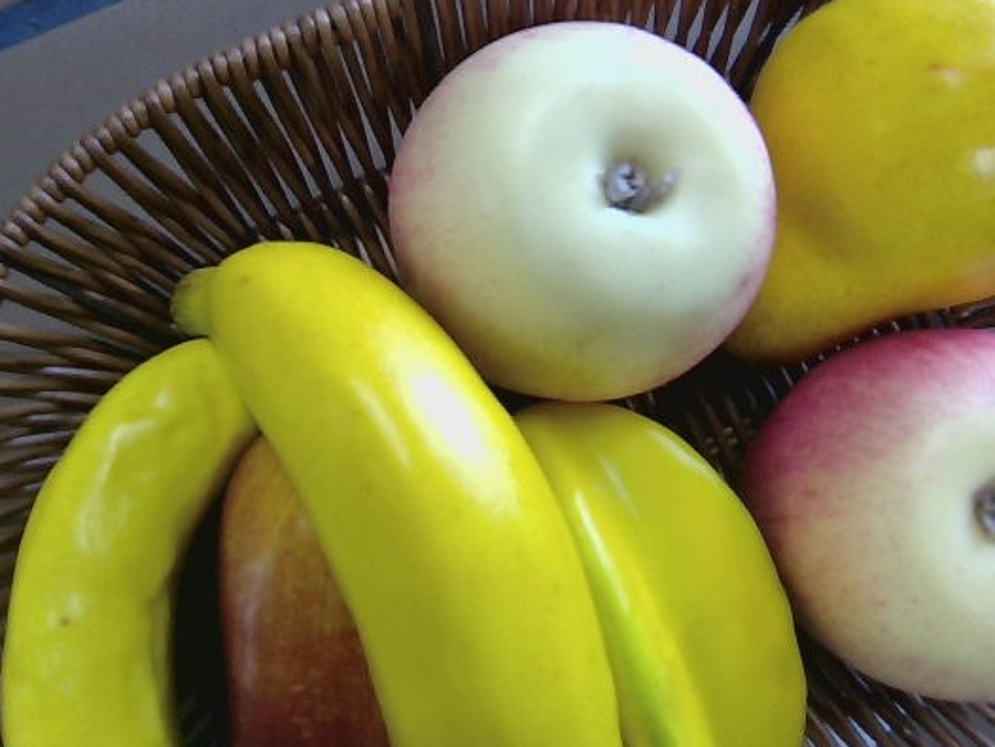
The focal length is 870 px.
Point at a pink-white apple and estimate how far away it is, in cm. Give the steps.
Position in the image: (871, 464)
Edges: (868, 341), (868, 674)
Apparent size = 674 − 341 = 333 px
Real size ≈ 7.2 cm
Depth = focal length × real size ÷ apparent size = 870 × 7.2 ÷ 333 = 18.8 cm
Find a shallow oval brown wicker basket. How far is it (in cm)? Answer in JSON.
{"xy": [261, 142], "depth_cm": 20.6}
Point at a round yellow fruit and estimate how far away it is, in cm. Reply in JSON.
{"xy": [874, 93], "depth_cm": 17.2}
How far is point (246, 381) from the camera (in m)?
0.17
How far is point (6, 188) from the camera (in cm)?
23.0
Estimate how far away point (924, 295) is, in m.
0.19
